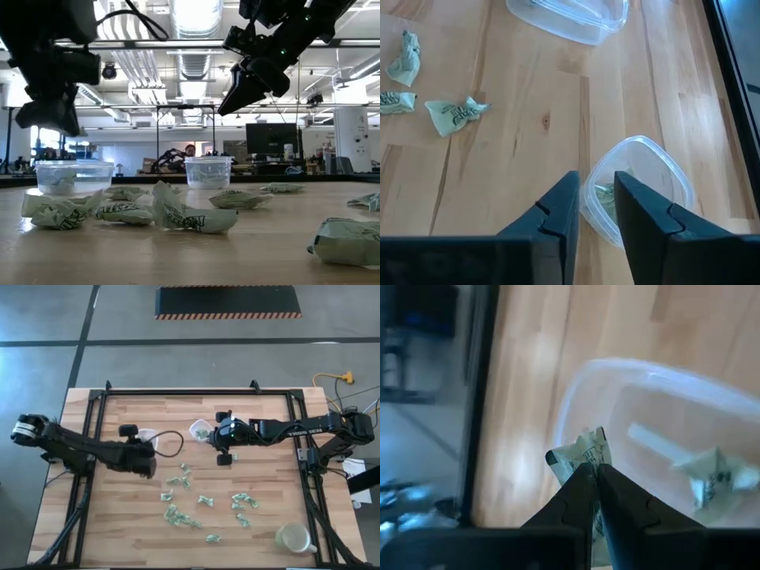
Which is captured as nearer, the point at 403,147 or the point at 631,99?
the point at 403,147

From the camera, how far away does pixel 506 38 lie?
28.1 centimetres

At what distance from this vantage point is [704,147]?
0.32 m

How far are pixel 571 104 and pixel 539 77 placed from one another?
4.4cm

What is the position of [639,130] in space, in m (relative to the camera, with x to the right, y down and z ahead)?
(0.080, -0.014, 0.296)

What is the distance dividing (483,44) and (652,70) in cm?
21.4

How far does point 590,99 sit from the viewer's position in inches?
11.38

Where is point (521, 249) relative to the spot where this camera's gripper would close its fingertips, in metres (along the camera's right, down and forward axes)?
(-0.020, -0.004, -0.074)

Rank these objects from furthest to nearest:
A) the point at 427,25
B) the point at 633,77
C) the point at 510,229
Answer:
the point at 633,77 → the point at 427,25 → the point at 510,229

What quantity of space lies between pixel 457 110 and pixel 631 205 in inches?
7.51

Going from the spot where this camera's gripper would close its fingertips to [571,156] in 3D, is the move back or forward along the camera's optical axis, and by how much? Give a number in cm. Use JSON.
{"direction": "forward", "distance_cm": 14.5}

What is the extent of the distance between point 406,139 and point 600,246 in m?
0.19

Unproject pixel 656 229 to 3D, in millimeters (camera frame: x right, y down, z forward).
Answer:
(23, 23, 67)

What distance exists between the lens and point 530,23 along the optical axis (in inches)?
11.83

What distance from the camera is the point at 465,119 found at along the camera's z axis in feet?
0.74

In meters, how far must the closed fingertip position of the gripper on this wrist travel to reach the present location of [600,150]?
0.16

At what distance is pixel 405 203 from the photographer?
19.3cm

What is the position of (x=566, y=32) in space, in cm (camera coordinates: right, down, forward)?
(-0.4, -13.1, 30.7)

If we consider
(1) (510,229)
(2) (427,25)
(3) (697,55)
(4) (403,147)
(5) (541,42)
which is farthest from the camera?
(3) (697,55)

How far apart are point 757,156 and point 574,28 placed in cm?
28.9

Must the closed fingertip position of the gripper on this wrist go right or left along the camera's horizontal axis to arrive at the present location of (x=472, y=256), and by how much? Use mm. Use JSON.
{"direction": "left", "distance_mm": 27}

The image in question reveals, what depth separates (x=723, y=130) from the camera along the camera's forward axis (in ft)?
1.15

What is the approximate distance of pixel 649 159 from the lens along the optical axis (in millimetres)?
234

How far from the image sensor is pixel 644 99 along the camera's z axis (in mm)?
319

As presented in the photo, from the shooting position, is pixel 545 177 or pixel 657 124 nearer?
pixel 545 177

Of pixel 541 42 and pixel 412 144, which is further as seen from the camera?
pixel 541 42

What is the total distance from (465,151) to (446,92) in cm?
5.9
